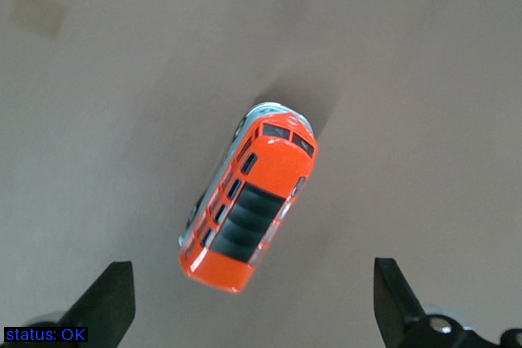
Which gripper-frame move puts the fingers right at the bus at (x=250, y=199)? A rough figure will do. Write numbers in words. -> Left zero inches / up zero inches / forward three inches
